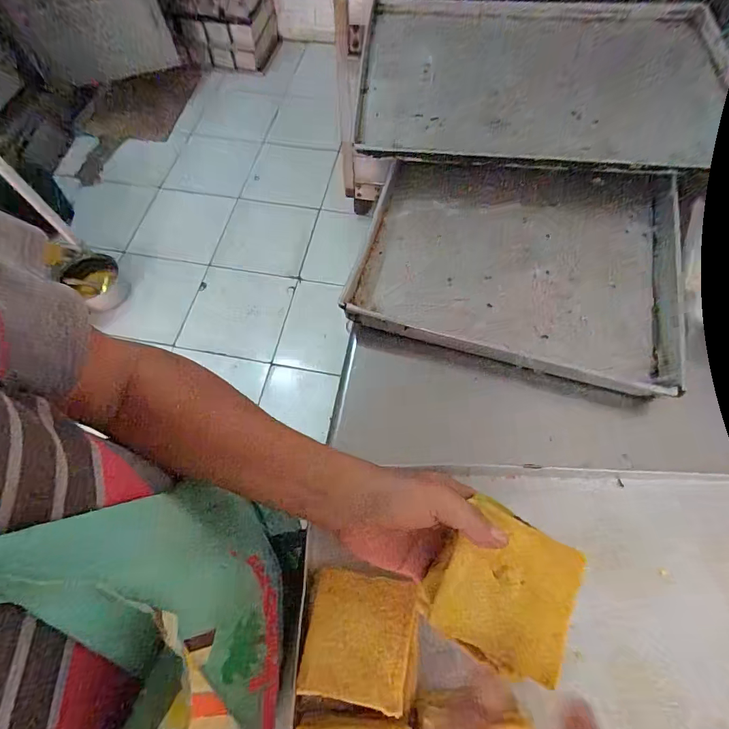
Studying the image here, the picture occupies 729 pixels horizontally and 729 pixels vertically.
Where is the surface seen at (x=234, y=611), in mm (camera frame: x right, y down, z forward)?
(-93, 176, 275)

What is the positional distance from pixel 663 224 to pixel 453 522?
541 mm

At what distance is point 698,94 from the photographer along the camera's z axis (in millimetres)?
615

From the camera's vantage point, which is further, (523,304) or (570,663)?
(523,304)

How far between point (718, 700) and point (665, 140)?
0.79 m

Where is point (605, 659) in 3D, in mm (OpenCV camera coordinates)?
(219, 268, 352)

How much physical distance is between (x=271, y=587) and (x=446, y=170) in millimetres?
583

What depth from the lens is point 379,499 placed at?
11.59 inches

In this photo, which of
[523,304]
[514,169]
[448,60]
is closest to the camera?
[523,304]

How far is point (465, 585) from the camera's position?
0.29 meters

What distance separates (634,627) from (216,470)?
0.41 metres

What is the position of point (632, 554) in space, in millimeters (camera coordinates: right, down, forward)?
(265, 188, 384)

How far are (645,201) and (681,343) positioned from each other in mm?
232

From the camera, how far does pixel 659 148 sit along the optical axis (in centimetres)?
68.3

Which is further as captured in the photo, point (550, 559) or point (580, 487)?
point (580, 487)

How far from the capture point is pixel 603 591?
373mm

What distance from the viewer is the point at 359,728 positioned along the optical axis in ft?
1.03

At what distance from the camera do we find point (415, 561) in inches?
12.09

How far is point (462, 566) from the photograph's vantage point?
293 millimetres

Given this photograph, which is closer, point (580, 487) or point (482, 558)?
point (482, 558)

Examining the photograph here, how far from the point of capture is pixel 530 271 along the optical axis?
536 mm

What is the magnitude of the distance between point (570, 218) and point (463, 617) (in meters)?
0.55

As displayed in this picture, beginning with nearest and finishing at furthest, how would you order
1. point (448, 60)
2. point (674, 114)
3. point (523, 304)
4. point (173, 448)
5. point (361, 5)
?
point (173, 448), point (523, 304), point (674, 114), point (448, 60), point (361, 5)
